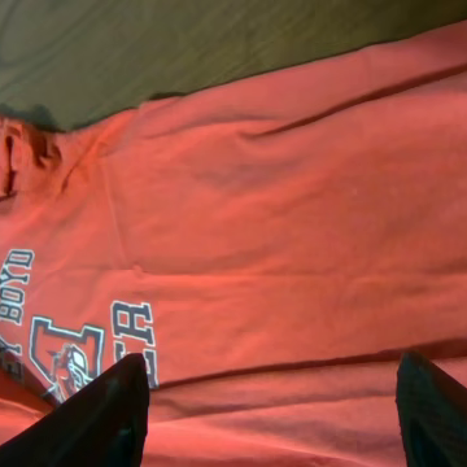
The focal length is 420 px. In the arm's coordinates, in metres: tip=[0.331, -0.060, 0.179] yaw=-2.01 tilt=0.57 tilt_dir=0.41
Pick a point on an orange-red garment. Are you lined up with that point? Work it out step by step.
Orange-red garment: pixel (393, 199)
Going straight down, the gripper lands at: (403, 271)
Error right in the image: about -0.007 m
Error up in the image: about 0.045 m
Image right, in the arm's axes = (cos(yaw), sin(yaw)) = (cos(-2.01), sin(-2.01)) = (-0.425, -0.905)
Image up, in the arm's axes = (-sin(yaw), cos(yaw)) = (0.905, -0.425)
Move = error right * image right + error up * image up = -0.007 * (-0.425, -0.905) + 0.045 * (0.905, -0.425) = (0.044, -0.013) m
New position = tip + move = (0.331, -0.060) + (0.044, -0.013) = (0.375, -0.073) m
Distance to move = sqrt(0.044^2 + (-0.013)^2) = 0.046 m
Lined up (within 0.02 m)? 0.046 >= 0.02, so no
